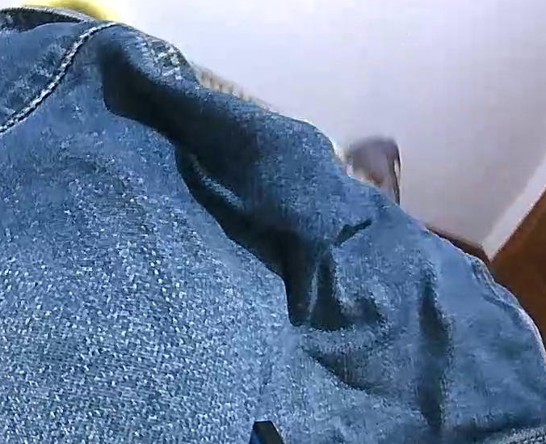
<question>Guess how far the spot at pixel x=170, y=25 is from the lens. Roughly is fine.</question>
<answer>~55 inches</answer>
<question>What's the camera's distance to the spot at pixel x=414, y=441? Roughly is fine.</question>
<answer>~6 inches</answer>
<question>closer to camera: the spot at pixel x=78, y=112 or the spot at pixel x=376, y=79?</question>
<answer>The spot at pixel x=78, y=112</answer>
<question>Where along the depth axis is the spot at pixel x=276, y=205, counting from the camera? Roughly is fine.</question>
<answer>~6 inches</answer>
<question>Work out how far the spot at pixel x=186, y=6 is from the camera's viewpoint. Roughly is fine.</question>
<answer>~55 inches</answer>
